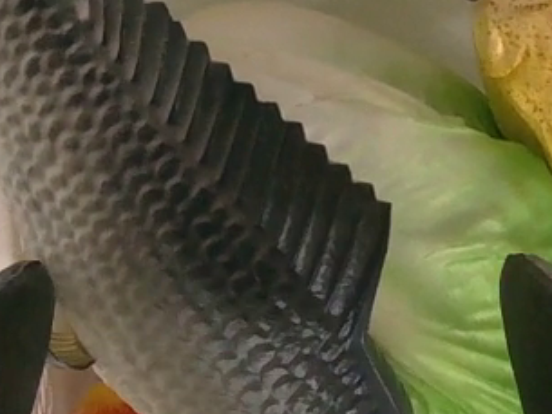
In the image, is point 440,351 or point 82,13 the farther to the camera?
point 440,351

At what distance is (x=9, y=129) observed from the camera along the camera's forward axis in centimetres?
13.2

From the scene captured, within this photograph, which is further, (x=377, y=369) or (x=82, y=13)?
(x=377, y=369)

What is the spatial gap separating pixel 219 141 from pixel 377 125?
0.189 ft

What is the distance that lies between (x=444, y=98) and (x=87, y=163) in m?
0.10

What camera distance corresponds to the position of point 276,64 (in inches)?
7.14

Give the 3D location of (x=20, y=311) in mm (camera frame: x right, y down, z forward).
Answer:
(-43, 18, 133)

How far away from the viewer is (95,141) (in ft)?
0.42

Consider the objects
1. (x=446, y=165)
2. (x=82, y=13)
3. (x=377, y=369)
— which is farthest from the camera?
(x=446, y=165)

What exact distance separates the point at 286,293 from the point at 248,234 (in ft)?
0.04

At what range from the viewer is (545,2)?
17.6 cm

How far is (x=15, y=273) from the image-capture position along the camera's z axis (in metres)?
0.14

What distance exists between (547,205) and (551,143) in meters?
0.01

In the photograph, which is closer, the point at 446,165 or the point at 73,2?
the point at 73,2

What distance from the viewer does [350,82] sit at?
180 mm

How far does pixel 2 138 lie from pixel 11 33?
0.061ft

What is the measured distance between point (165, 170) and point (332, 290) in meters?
0.04

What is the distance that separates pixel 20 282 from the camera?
0.441ft

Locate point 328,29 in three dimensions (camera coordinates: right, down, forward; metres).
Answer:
(0.013, -0.044, 0.190)

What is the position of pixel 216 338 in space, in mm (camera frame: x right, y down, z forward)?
(-11, 23, 139)

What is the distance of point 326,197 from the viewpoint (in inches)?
5.31

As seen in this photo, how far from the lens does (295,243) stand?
0.441 feet

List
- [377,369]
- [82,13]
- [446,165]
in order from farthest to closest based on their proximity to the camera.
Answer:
[446,165], [377,369], [82,13]
